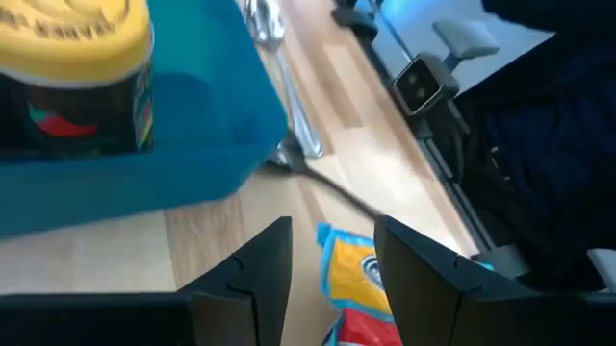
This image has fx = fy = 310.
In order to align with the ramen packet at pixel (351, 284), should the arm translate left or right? Right.
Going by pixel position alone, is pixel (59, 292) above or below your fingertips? Below.
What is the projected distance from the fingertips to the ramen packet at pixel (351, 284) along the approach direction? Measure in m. 0.028 metres.
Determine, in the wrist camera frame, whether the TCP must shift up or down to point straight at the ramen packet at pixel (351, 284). Down.
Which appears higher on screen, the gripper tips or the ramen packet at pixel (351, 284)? The gripper tips.
